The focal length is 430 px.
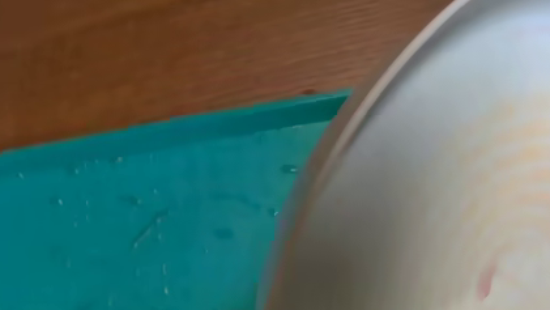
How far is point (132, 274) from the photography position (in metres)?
0.290

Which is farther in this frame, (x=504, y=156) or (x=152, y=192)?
(x=152, y=192)

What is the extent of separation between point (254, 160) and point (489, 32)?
0.648ft

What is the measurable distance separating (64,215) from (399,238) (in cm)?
27.6

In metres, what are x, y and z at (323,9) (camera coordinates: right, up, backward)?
(0.033, 0.099, -0.301)

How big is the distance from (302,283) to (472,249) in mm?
48

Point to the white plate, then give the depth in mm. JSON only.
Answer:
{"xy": [489, 209], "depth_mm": 112}

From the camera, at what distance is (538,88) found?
0.369ft

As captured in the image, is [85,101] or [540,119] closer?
[540,119]

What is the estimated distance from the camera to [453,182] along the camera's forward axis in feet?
0.353

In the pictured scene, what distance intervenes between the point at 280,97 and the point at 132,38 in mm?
125

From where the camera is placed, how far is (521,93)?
0.111 meters

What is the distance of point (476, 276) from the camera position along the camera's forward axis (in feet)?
0.371

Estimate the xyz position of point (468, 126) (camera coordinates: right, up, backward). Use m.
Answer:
(0.047, 0.007, -0.107)

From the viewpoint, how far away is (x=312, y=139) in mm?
285

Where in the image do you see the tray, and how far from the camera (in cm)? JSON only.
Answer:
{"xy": [97, 262], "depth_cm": 29.6}

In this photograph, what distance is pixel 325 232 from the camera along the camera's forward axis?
3.87 inches

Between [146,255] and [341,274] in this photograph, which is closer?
[341,274]

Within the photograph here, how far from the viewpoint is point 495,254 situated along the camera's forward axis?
0.114m
